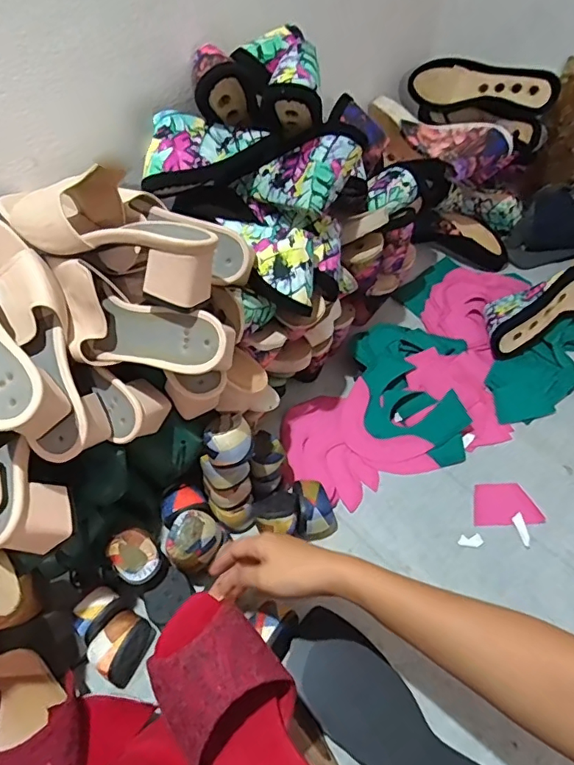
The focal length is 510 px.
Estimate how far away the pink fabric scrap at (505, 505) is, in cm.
62.2
